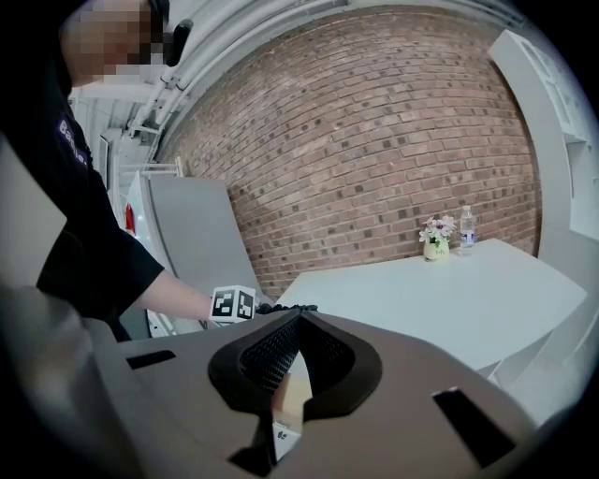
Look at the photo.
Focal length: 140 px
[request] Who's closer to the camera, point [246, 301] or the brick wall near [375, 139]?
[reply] Point [246, 301]
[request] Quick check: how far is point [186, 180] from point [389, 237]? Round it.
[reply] 111 centimeters
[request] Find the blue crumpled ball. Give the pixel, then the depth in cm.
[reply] Not in view
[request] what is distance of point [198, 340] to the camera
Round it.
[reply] 6 centimeters
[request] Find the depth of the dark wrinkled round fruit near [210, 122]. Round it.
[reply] No dark wrinkled round fruit visible
